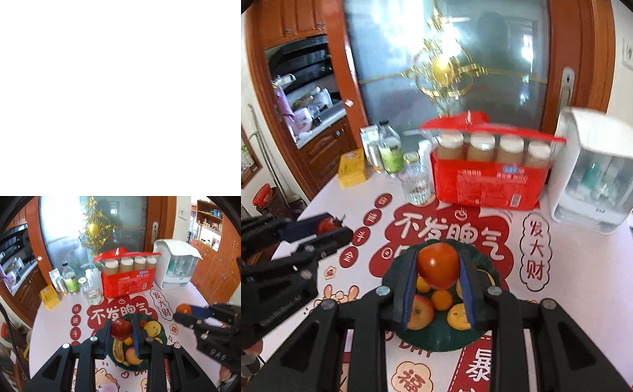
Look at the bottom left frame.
1. I'd like to know the width of the dark red apple near [121, 329]. In inches, please. Answer in a sentence.
I'd estimate 1.1 inches.
2. quick check: the printed cloth near [60, 324] or the peach-coloured fruit near [132, 356] closer to cam? Answer in a sentence.
The peach-coloured fruit is the nearer one.
3. Give the depth of the yellow carton near [50, 296] relative to the camera. In inches, please. Answer in a sentence.
It's about 16.8 inches away.
4. For my depth test, please say which of the white lidded box near [174, 266] and the dark green plate near [135, 367] is the farther object. Answer in a sentence.
The white lidded box is the more distant one.
